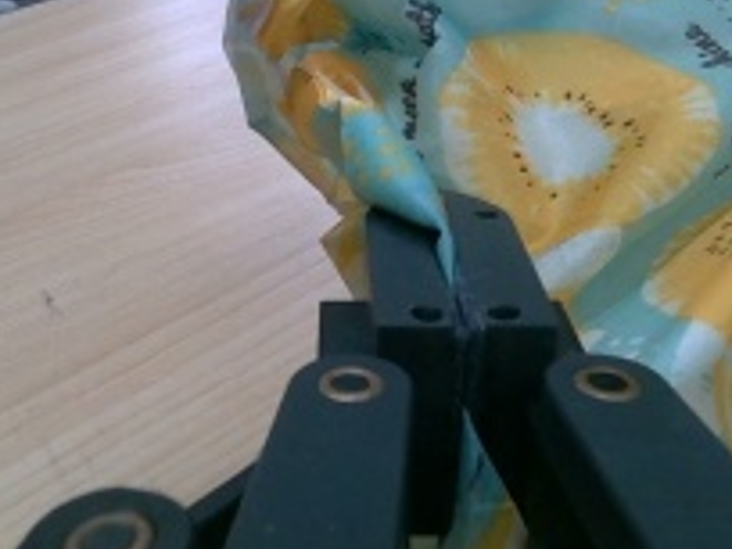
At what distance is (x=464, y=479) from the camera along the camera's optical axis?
87 mm

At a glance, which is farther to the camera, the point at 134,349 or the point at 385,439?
the point at 134,349

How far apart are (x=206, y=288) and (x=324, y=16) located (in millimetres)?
186

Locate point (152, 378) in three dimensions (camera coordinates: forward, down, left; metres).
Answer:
(0.264, 0.035, 0.072)

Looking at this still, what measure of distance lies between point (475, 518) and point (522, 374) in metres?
0.018

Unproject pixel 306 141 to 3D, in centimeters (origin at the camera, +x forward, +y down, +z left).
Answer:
(11.8, -2.0, 0.9)

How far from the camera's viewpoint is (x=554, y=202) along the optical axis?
0.135 m

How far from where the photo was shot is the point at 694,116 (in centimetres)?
14.1

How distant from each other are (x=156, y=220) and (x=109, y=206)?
26 mm

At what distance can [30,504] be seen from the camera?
9.07 inches

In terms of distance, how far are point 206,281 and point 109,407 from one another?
0.206 feet

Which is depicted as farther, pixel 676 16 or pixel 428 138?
pixel 676 16

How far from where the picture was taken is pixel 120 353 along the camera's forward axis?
273 millimetres

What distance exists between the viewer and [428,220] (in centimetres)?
10.1

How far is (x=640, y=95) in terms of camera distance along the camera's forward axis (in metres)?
0.146

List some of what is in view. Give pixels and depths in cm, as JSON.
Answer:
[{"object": "cloth", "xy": [669, 87], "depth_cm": 14.6}]

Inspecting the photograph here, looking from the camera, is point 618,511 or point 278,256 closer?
point 618,511

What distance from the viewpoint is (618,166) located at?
138mm
